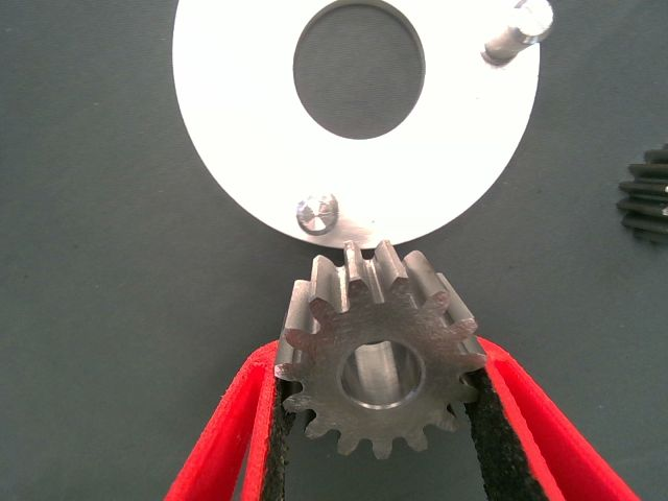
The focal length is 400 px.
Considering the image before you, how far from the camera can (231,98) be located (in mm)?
149

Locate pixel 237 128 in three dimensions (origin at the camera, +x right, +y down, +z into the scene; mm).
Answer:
(-38, -49, 151)

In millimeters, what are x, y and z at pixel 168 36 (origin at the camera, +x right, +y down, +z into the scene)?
(-63, -83, 148)

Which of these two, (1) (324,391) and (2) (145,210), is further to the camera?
(2) (145,210)

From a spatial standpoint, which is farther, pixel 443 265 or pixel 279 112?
pixel 443 265

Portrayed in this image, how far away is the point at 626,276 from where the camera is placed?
0.592 ft

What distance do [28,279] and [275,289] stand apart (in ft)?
0.339

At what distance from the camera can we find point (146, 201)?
0.532 ft

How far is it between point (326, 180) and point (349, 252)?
0.249 feet

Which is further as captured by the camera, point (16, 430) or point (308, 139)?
point (16, 430)

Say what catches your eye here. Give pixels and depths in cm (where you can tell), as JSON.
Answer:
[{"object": "shiny disc", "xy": [239, 124], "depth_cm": 15.1}, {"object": "planetary gear", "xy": [376, 372]}]

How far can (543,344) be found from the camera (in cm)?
18.6

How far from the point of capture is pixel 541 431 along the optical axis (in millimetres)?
71

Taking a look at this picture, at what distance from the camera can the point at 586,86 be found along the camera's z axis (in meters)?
0.160

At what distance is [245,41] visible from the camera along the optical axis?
0.145m

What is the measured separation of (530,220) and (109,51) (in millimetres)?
181

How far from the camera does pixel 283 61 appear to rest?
14.7 cm
